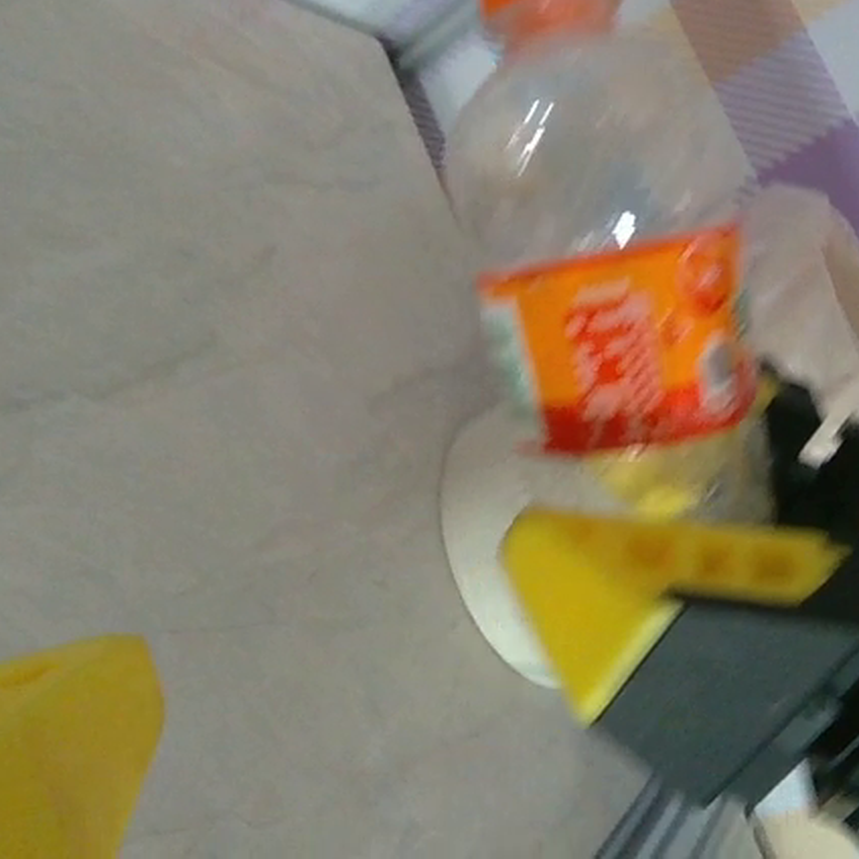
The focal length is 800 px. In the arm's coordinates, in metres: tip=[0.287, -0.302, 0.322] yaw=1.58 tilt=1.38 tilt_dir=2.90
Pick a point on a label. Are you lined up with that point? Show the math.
Label: pixel (612, 341)
Going straight down, the gripper lands: left of the picture
Error right in the picture ≈ 0.021 m
Error up in the picture ≈ 0.078 m
Picture right, in the arm's axes = (cos(yaw), sin(yaw)) = (cos(1.58), sin(1.58)) = (-0.009, 1.000)
Picture up, in the arm's axes = (-sin(yaw), cos(yaw)) = (-1.000, -0.009)
Move = error right × picture right + error up × picture up = 0.021 × (-0.009, 1.000) + 0.078 × (-1.000, -0.009) = (-0.078, 0.020) m
New position = tip + move = (0.287, -0.302) + (-0.078, 0.020) = (0.209, -0.282) m
Distance to move = √((-0.078)² + 0.020²) = 0.081 m
Lined up (within 0.02 m)? 0.081 ≥ 0.02, so no
